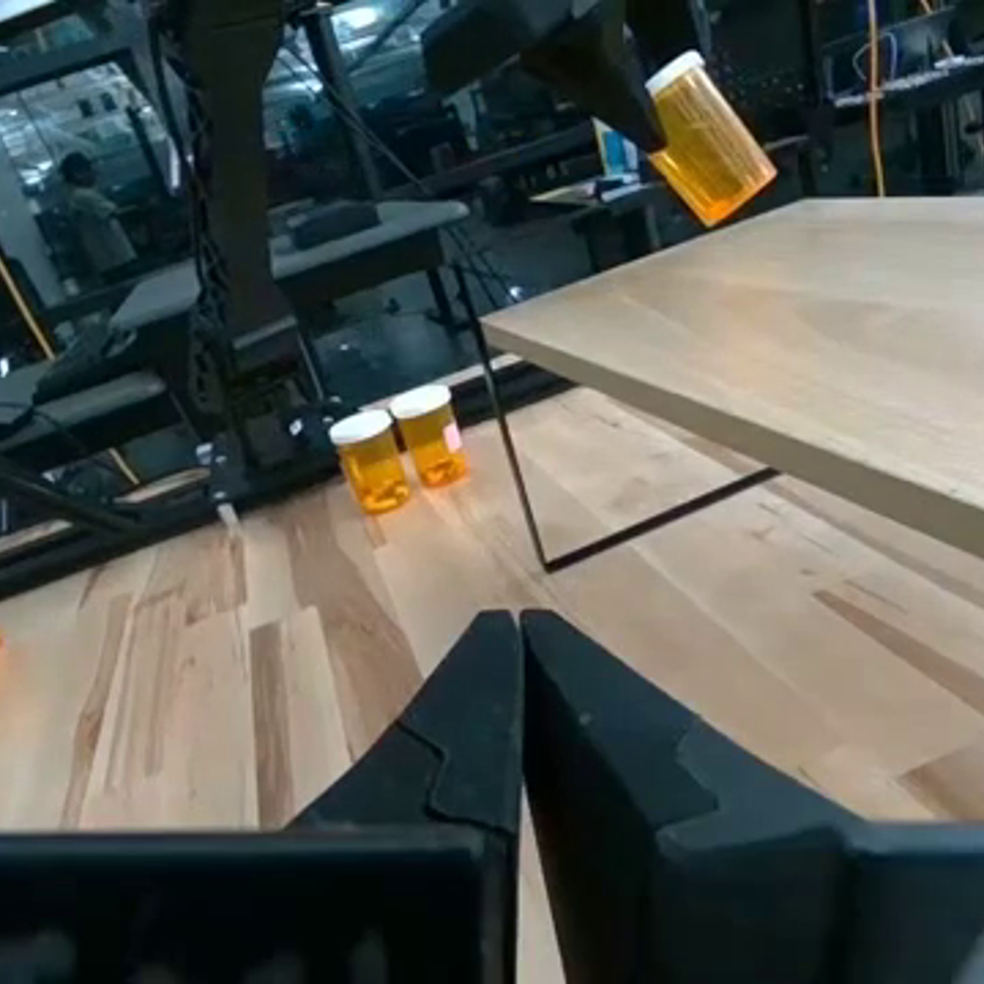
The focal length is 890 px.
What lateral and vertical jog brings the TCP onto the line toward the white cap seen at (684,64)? Right: 9.7 centimetres, up: 9.7 centimetres.
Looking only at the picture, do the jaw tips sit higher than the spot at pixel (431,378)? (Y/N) N.
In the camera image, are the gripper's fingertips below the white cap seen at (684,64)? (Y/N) Y.
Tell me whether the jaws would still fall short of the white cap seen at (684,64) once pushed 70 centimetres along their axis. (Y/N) N.
